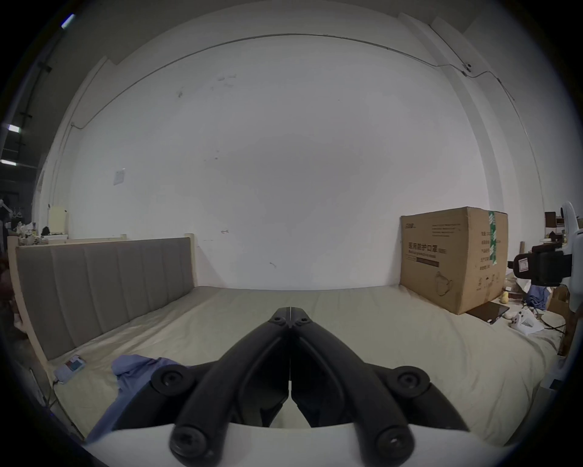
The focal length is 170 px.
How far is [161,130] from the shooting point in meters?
1.138

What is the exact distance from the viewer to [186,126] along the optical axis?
1132 mm

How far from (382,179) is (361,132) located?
15.64 inches

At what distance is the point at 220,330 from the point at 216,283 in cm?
63.5

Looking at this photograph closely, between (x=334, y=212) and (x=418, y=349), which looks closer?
(x=418, y=349)

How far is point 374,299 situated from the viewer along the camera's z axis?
2.785 feet

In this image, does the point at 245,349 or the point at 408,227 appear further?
the point at 408,227

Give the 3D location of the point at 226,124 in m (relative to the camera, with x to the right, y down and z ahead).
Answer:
(-0.510, -0.868, 1.124)

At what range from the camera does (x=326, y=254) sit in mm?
1119

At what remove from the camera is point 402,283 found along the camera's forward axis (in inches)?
41.79

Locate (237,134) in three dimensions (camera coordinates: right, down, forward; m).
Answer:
(-0.406, -0.754, 1.123)

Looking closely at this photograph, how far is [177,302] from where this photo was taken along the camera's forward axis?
2.583 feet

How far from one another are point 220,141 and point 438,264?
5.373 feet

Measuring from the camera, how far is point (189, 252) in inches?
41.97

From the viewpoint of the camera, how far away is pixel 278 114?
43.73 inches

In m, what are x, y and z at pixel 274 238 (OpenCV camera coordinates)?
(-0.112, 0.027, 1.129)

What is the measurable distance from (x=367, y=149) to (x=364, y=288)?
989mm

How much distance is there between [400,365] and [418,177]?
1.304 meters

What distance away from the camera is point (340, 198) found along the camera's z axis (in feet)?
3.644

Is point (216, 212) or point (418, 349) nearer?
point (418, 349)

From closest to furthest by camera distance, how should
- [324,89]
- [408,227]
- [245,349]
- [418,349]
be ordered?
[245,349], [418,349], [408,227], [324,89]

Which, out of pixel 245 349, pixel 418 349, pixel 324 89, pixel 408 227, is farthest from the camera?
pixel 324 89

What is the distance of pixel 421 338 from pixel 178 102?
2.404 metres
